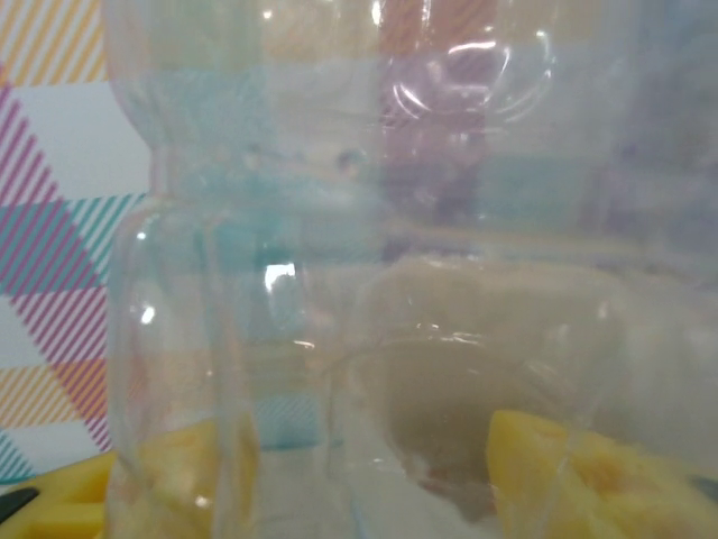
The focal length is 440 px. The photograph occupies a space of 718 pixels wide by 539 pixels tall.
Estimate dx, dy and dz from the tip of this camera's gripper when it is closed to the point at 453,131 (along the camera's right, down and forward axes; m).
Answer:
(0.073, -0.139, 0.236)

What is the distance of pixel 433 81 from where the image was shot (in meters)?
0.329

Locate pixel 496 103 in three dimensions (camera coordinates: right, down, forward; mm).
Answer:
(108, -127, 333)

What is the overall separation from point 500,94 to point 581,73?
6.7cm

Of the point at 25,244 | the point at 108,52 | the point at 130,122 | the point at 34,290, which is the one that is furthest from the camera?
the point at 34,290

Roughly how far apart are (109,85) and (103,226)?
11.8cm

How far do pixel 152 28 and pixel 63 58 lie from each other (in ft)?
0.221

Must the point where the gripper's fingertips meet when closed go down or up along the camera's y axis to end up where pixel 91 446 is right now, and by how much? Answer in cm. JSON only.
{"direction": "down", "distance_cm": 17.4}

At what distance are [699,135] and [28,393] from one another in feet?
2.225

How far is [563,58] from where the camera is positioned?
1.089ft

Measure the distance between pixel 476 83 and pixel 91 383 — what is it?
477mm

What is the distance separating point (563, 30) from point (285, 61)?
0.680ft

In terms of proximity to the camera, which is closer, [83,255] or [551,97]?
[551,97]

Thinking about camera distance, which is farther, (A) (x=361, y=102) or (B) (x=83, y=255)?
(B) (x=83, y=255)

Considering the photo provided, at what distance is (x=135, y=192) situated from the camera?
36.1 centimetres

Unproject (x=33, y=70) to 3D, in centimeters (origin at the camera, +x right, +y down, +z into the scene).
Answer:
(-22.4, -14.0, 30.6)

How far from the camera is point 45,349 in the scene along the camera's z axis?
0.439 m

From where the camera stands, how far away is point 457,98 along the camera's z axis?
330 mm

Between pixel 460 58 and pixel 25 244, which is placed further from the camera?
pixel 25 244

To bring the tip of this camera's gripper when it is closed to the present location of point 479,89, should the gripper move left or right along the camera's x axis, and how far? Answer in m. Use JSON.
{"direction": "right", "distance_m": 0.094}

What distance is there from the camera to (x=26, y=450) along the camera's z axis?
1.684ft

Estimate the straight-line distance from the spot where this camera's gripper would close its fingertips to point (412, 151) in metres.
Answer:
0.263

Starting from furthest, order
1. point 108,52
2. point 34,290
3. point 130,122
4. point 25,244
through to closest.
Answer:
point 34,290 → point 25,244 → point 130,122 → point 108,52

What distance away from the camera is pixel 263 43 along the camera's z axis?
1.017 feet

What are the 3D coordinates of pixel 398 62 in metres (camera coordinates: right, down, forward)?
(0.034, -0.155, 0.326)

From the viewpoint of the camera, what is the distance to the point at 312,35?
312 millimetres

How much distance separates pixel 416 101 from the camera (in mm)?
328
